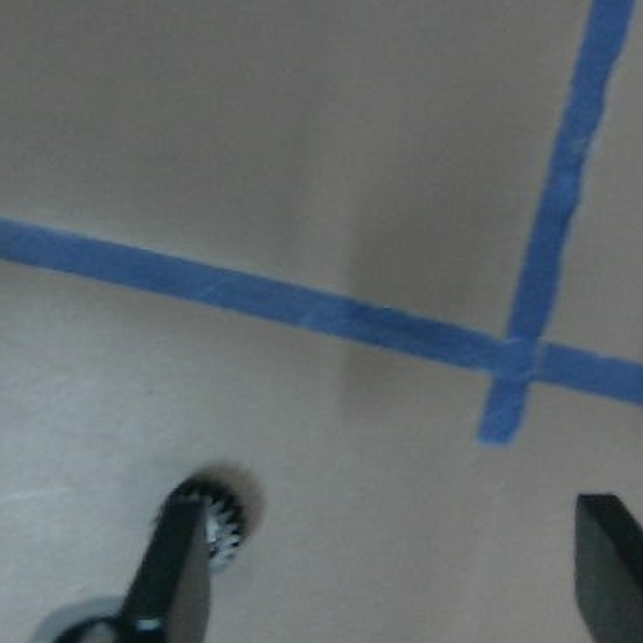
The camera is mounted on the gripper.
(1) Say the depth of the small black gear @ (223,504). Give it in centimeters. Roughly is fine.
Solution: 22
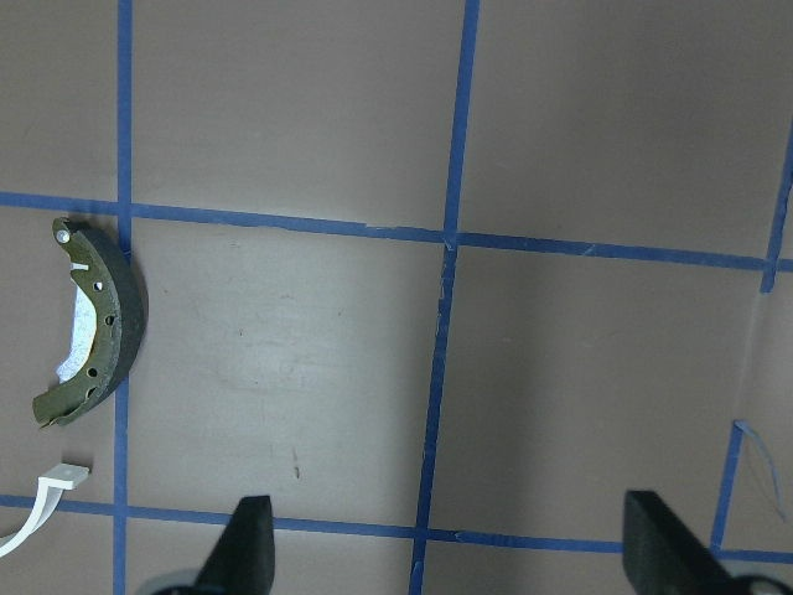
(2) Say the depth of the curved brake shoe @ (108,306). Give it in centimeters. Roughly is fine.
Solution: 41
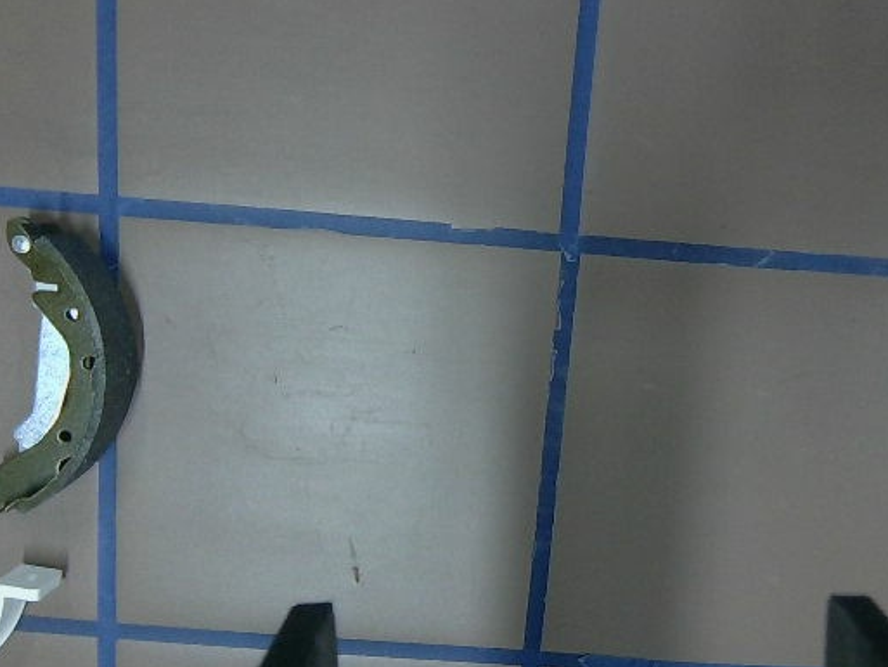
(3) Say the depth of the curved brake shoe @ (77,295). Give it in centimeters. Roughly is fine.
Solution: 39
